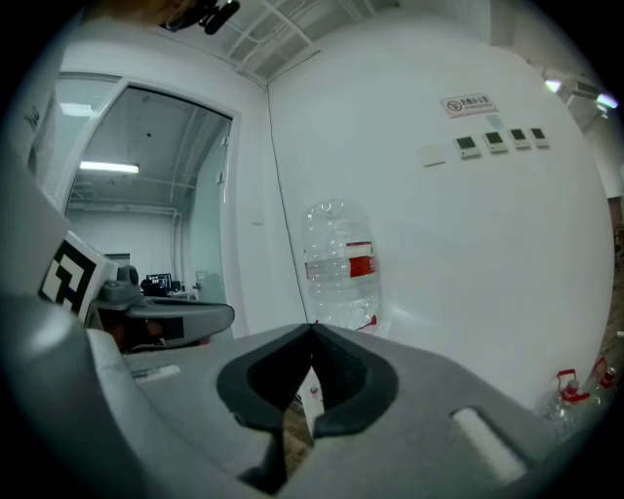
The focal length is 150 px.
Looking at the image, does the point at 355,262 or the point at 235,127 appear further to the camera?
the point at 235,127

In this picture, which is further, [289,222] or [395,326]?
[289,222]

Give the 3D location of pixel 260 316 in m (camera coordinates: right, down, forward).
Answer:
(-0.345, 0.440, 0.884)

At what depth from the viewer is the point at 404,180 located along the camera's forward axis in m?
0.51

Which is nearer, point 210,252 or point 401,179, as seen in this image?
point 401,179

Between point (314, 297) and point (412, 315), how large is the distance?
1.331 ft

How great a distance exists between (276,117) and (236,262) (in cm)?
124.2

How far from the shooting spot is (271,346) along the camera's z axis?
0.07 m

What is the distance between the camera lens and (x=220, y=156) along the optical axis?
92.7 cm

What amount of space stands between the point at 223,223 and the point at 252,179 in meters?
0.40

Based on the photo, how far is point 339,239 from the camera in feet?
1.44

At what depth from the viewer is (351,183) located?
25.23 inches

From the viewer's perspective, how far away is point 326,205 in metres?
0.47

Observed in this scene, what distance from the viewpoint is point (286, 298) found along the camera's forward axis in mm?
890

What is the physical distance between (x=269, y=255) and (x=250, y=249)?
13.9cm

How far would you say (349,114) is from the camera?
2.040 feet

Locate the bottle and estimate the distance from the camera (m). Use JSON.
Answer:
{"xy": [340, 264], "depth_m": 0.426}

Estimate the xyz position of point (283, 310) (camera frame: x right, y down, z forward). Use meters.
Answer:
(-0.198, 0.401, 0.909)
